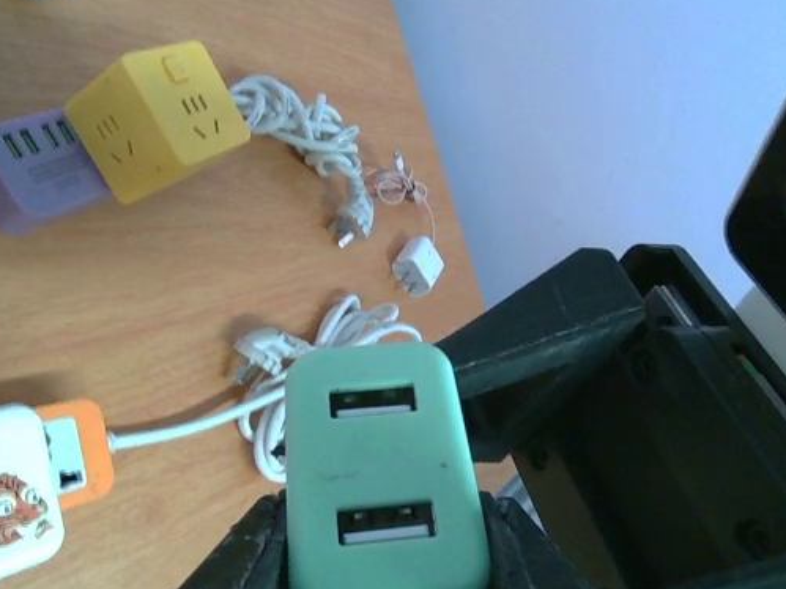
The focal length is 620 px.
Prompt: side-to-side offset of the yellow cube at [156, 118] from fingertips
Measure in cm. Answer in JSON. Use signs: + is right.
Response: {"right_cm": -11.4}

Prompt: If the end effector should aim straight at the purple USB block at [27, 166], what in-plane move is needed? Measure in cm. Answer in JSON. Use signs: + is right and up.
Response: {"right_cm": -18.0, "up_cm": 0.5}

Prompt: The yellow cube at [156, 118]: how far in front of the fingers, along the direction the hand points? Measure in cm. Answer in JSON.
Response: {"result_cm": 23.3}

Prompt: How far forward must the end effector still travel before its fingertips come level with the purple USB block at [27, 166]? Measure in cm. Answer in JSON.
Response: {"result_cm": 22.9}

